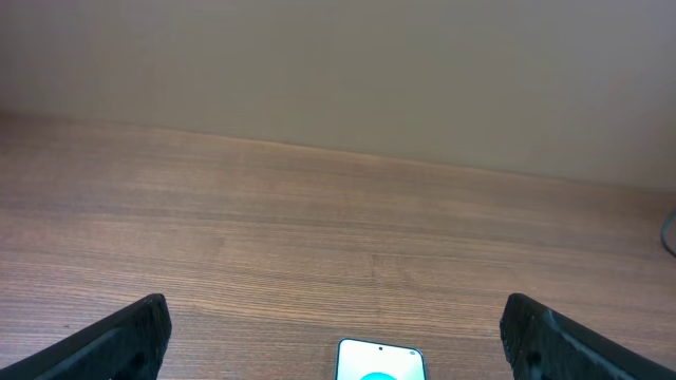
Determine whether the phone @ 370,360 is positioned to the right of the gripper in the frame.
Yes

If the gripper moves 0.05 m in the direction it points, is it still short of the phone @ 370,360, or not?
Yes

Looking through the gripper camera, what's the vertical distance between the gripper's aim line and the phone @ 370,360?
Down: 0.162 m

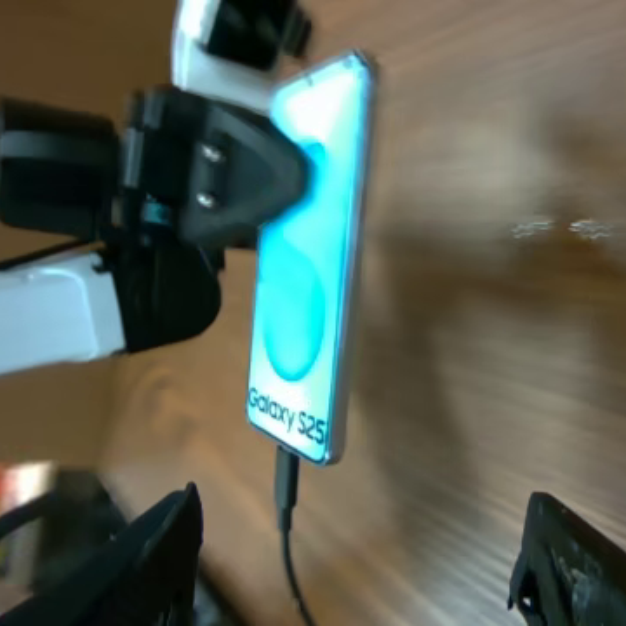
Determine whether the phone @ 322,106 is positioned to the right of the gripper in the frame.
No

If the gripper moves 0.07 m in the direction it points, is it still short of the phone @ 322,106, or not?
Yes

Looking through the gripper camera, what's the vertical distance between the gripper's aim line and the phone @ 322,106?
Up: 0.054 m

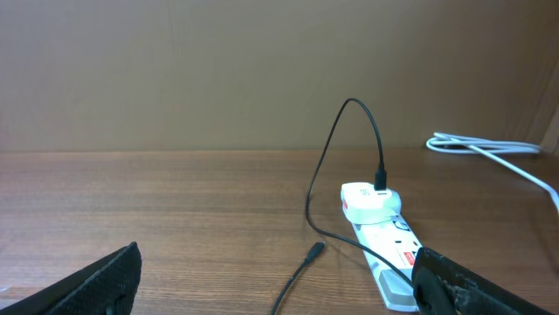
Determine whether the white adapter @ 371,206 is positioned to the right of the gripper in the frame.
Yes

If the gripper moves 0.45 m in the direction it points, is it still short of the white adapter @ 371,206, or not?
No

